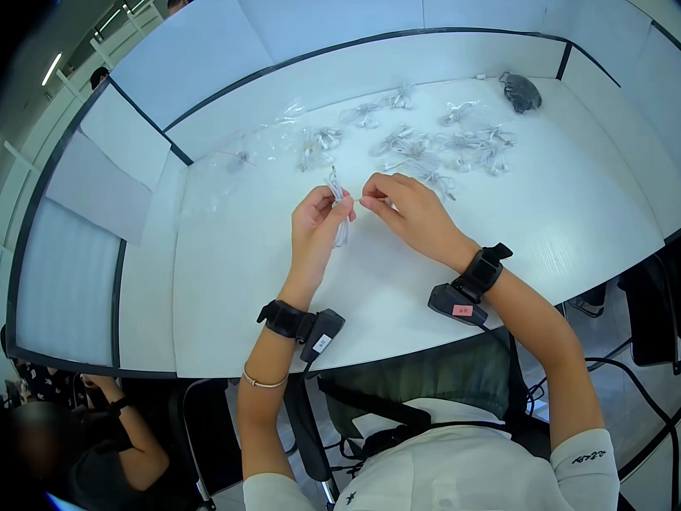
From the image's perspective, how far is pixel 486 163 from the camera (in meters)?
0.343

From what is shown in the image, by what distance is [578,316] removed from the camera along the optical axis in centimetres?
63.1

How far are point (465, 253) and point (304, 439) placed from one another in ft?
1.154

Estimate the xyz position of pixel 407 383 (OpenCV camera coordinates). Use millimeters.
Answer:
(105, 209, 380)

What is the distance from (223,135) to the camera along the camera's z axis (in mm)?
510

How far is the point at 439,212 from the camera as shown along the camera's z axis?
0.274 meters

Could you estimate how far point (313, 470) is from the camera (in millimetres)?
329

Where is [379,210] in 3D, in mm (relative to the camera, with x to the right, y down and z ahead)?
(44, -51, 290)

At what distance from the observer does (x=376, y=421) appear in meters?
0.360

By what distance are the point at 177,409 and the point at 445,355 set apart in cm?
60.3

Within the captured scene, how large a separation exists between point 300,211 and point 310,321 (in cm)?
12.7

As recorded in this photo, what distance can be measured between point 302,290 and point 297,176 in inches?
9.02

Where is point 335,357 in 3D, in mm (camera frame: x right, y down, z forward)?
(-9, 132, 320)

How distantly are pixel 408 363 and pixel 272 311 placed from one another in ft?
0.836

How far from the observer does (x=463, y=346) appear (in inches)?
15.89

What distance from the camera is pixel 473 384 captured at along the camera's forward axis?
350 millimetres

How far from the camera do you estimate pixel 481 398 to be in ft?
1.094
